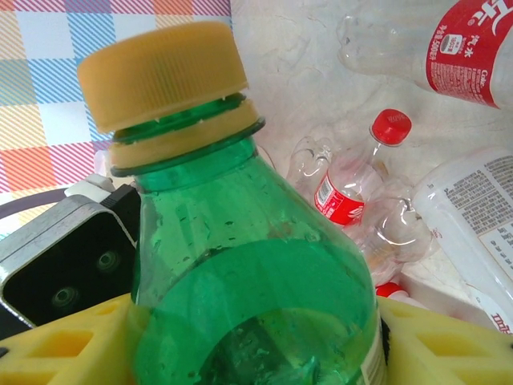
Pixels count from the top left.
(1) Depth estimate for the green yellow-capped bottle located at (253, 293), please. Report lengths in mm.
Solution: 58
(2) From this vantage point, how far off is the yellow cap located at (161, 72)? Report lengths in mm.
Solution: 55
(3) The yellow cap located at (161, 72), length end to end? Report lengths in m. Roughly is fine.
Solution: 0.03
